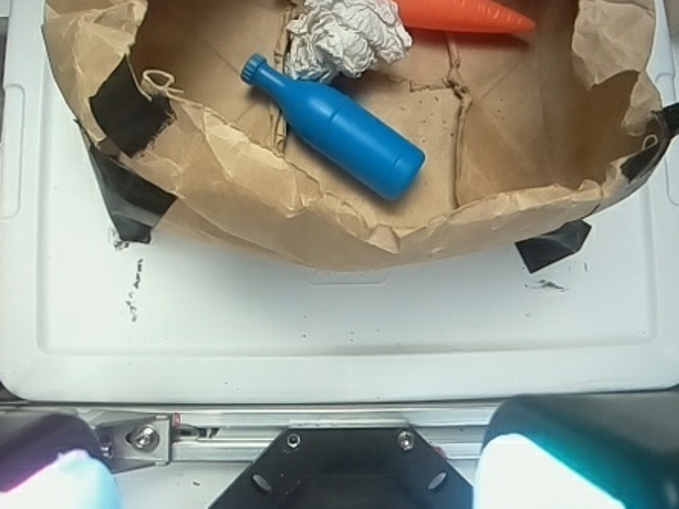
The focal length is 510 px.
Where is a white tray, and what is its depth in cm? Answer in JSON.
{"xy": [347, 337], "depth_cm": 28.6}
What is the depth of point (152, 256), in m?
0.291
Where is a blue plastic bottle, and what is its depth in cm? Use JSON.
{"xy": [335, 129], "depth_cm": 27.4}
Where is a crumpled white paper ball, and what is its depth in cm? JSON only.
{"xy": [347, 29], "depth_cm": 26.0}
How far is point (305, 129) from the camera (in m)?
0.278
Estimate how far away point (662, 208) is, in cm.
29.1
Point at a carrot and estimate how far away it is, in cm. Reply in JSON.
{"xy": [451, 3], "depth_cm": 27.8}
